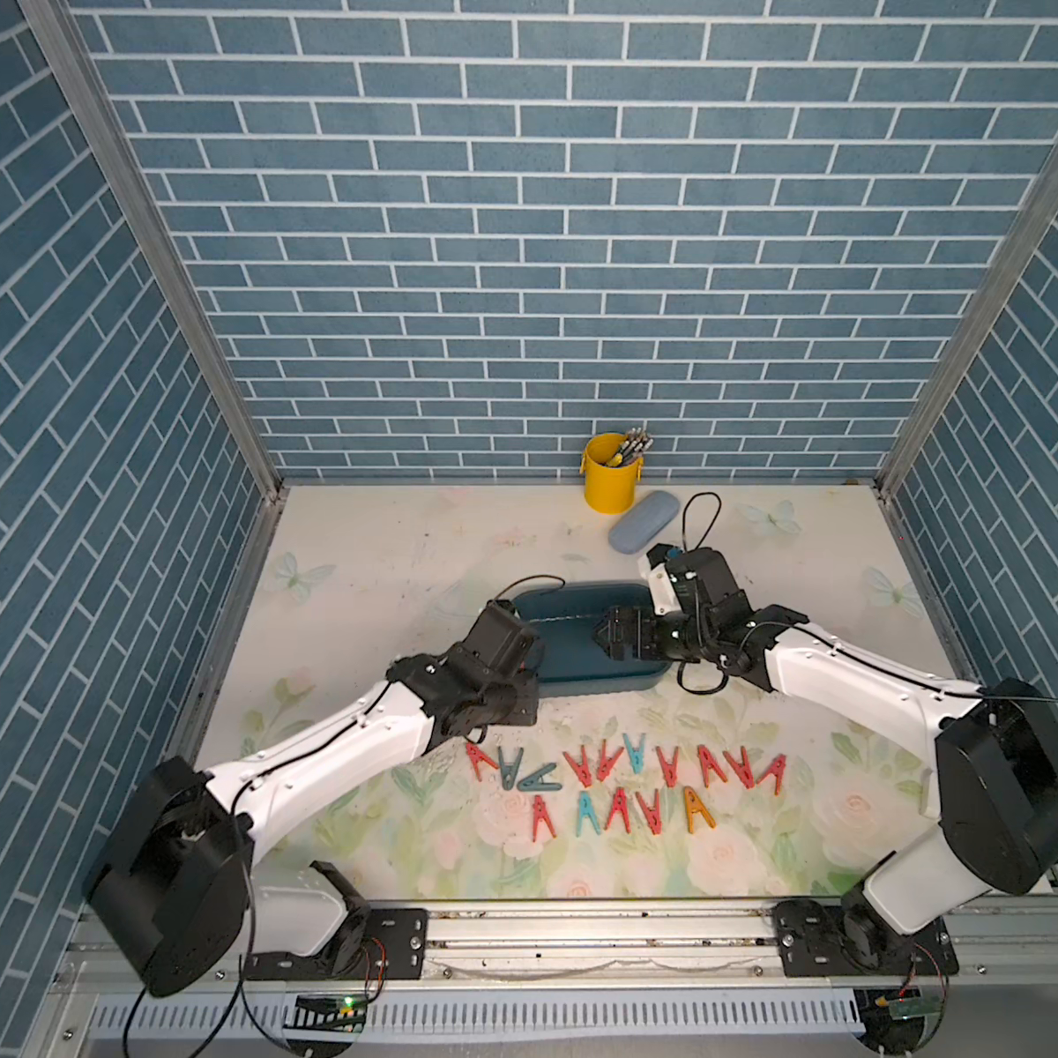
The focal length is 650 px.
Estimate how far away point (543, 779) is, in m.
0.872
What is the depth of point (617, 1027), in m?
0.706
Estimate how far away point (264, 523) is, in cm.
121.9
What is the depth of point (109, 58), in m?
0.749
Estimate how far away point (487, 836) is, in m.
0.833
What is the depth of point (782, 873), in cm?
80.8
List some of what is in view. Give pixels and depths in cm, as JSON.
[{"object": "orange clothespin in box", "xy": [691, 800], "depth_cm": 85.1}, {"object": "pens in bucket", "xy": [637, 442], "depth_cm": 105.9}, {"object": "yellow metal bucket", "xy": [609, 489], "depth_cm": 116.0}]
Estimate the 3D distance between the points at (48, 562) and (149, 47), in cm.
59.6
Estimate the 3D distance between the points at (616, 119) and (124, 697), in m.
0.967
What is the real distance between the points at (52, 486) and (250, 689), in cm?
38.3
